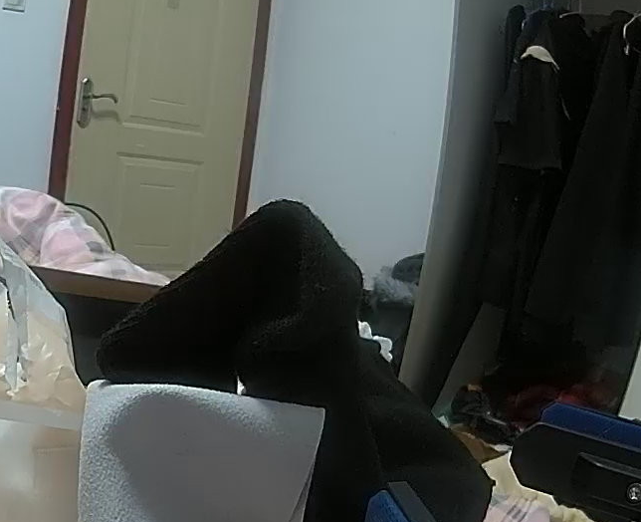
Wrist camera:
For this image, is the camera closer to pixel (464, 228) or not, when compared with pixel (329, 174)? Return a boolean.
true

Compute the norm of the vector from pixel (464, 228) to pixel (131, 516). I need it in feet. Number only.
3.9

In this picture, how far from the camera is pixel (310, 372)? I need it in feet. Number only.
0.4

